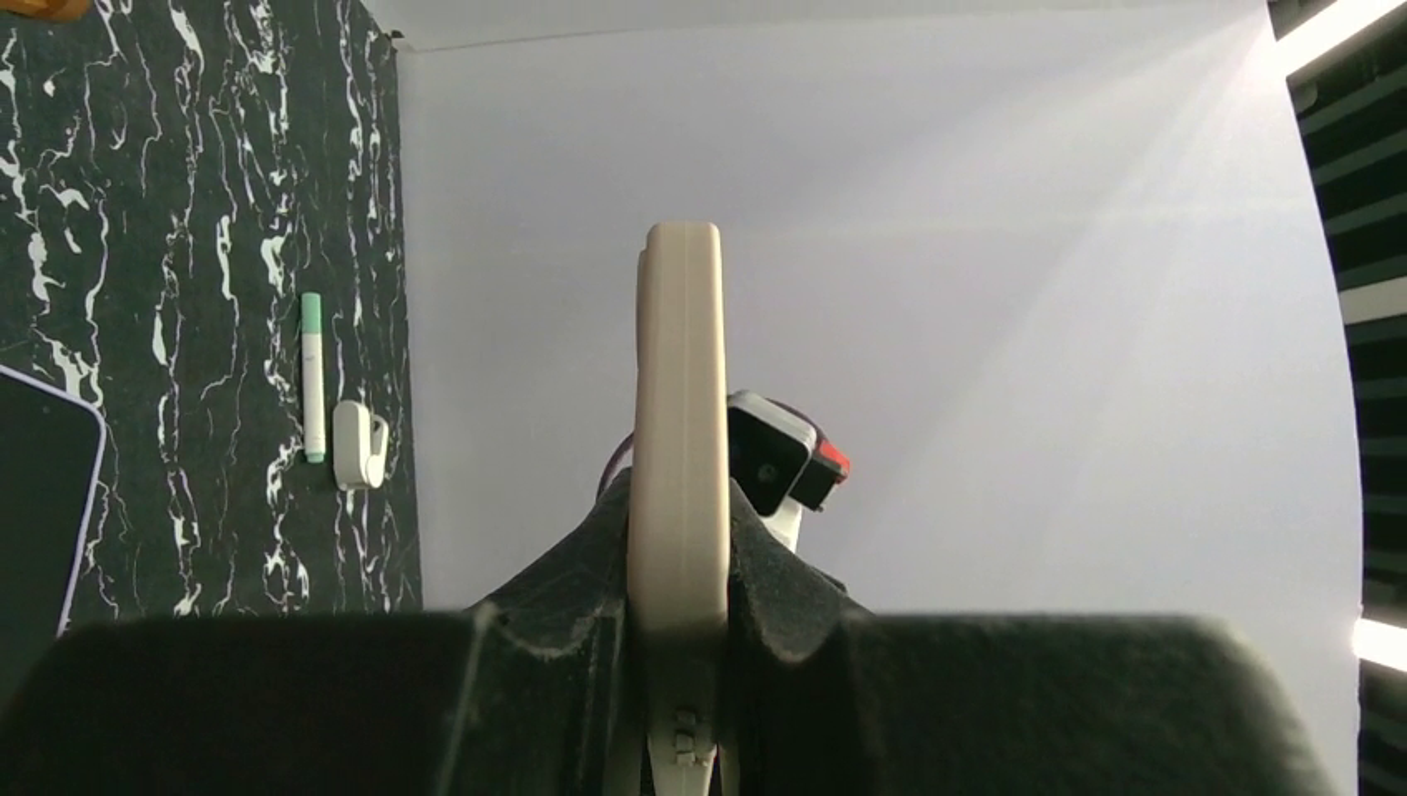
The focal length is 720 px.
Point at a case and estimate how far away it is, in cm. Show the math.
Pixel: (679, 365)
Endpoints: (629, 509), (729, 509)
Span in the image = 729 - 629 = 100 px
Physical span ~ 1.3 cm
Distance from the camera = focal length * physical span / span in the image = 720 * 1.3 / 100 = 9.4 cm
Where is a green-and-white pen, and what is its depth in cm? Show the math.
Pixel: (314, 373)
Endpoints: (309, 292), (315, 463)
Span in the image = sqrt((315 - 309)**2 + (463 - 292)**2) = 171 px
Physical span ~ 12.4 cm
Distance from the camera = focal length * physical span / span in the image = 720 * 12.4 / 171 = 52.2 cm
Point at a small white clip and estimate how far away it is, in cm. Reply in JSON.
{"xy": [357, 445], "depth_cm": 54.3}
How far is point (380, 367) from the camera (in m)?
0.644
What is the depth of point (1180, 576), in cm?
74.2
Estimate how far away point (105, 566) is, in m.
0.324
